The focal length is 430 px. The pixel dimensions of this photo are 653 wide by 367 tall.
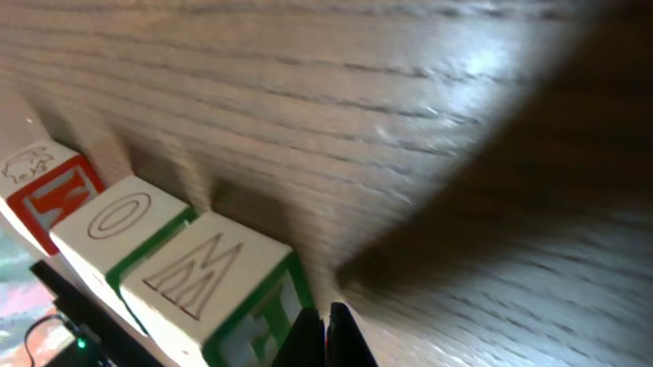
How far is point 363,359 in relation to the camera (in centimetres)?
6.9

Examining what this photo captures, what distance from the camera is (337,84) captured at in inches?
2.45

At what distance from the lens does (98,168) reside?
0.158 meters

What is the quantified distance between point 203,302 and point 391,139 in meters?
0.055

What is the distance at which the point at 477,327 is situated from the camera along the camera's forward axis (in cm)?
7.6

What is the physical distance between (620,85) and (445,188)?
26 mm

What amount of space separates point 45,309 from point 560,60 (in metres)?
1.261

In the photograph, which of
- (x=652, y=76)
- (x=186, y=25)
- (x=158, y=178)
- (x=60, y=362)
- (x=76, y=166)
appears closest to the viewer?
(x=652, y=76)

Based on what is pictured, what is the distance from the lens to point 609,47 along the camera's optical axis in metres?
0.039

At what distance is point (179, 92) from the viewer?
0.296 ft

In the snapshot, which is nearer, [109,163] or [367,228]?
[367,228]

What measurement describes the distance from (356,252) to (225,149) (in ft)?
0.117

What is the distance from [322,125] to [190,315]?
49mm

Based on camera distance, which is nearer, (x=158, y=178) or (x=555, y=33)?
(x=555, y=33)

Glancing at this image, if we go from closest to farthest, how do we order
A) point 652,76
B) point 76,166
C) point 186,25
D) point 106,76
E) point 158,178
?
point 652,76 < point 186,25 < point 106,76 < point 158,178 < point 76,166

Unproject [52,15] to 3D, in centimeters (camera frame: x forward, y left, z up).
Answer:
(10.6, 6.9, 4.2)

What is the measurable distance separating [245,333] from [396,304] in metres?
0.033

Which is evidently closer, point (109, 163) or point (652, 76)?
point (652, 76)

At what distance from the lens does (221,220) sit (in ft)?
0.366

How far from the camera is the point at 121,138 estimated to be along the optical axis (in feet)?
0.415

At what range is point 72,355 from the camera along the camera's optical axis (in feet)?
1.650

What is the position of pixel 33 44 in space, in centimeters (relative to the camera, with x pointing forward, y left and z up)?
(12.5, 8.7, 4.1)

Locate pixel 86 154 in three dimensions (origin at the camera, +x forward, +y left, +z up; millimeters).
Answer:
(157, 89, 11)
